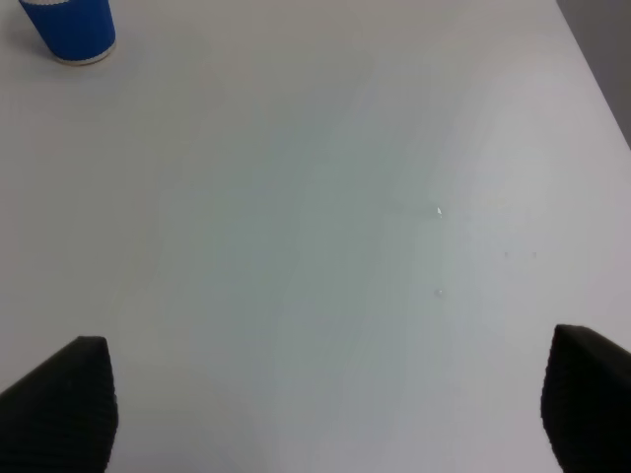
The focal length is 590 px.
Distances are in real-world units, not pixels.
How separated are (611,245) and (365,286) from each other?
16.3cm

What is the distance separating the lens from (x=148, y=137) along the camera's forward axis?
46.7 centimetres

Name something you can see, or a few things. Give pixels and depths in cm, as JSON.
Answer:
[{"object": "blue-sleeved cup", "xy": [72, 28], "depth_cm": 48.6}]

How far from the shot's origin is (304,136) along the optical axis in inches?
18.19

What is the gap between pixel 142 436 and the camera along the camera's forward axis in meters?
0.327

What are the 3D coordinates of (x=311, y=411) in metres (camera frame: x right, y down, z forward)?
(-0.001, 0.095, 0.331)

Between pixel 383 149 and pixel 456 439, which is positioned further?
pixel 383 149

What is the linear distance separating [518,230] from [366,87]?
0.588 ft

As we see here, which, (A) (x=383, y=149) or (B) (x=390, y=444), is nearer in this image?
(B) (x=390, y=444)

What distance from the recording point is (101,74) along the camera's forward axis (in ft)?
1.692

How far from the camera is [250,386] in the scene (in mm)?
341

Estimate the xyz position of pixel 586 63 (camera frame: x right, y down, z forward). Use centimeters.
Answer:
(22.8, -14.7, 50.1)

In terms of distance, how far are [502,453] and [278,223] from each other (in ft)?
0.656

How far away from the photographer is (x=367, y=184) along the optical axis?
430 mm

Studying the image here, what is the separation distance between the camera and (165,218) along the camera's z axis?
1.371ft

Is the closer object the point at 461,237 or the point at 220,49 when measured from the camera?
the point at 461,237

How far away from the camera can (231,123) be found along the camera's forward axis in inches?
18.64

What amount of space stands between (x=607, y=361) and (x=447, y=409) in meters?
0.236
